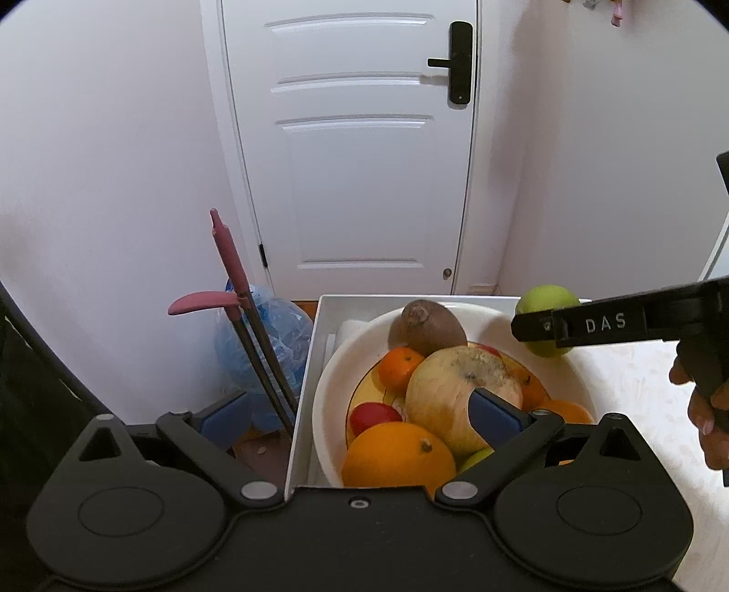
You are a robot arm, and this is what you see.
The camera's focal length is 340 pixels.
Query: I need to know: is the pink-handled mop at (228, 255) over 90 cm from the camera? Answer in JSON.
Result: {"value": false}
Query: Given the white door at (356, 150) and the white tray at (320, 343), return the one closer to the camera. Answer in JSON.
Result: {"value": "white tray"}
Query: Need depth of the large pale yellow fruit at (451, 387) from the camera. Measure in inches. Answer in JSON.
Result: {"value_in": 7.3}
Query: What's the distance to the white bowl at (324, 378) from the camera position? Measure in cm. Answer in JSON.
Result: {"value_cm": 23.0}
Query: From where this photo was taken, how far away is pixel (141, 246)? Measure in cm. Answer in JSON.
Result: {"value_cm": 62.7}
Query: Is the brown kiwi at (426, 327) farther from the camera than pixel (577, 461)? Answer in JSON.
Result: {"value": true}
